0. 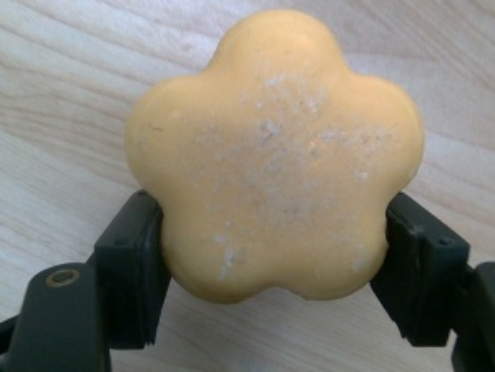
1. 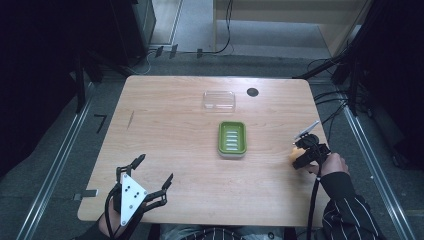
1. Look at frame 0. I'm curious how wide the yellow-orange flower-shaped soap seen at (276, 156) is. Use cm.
~6 cm.
